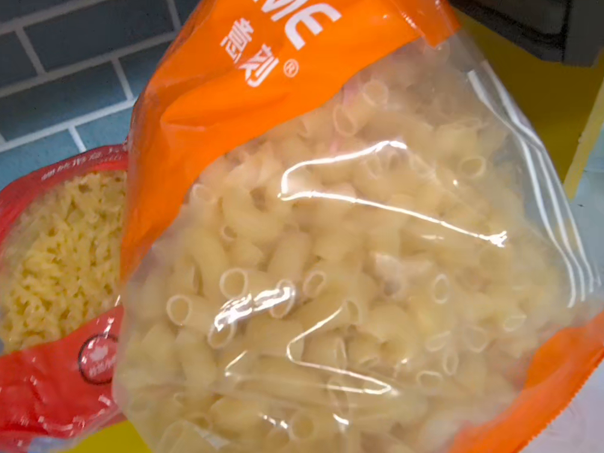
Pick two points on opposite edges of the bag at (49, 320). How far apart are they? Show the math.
True size ≈ 17.0 cm
Edge pixels: (45, 443), (56, 163)
Apparent size = √((56 - 45)² + (443 - 163)²) = 280 px
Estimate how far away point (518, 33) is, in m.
0.11
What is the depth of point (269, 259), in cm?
12.2
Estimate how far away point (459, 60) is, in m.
0.12
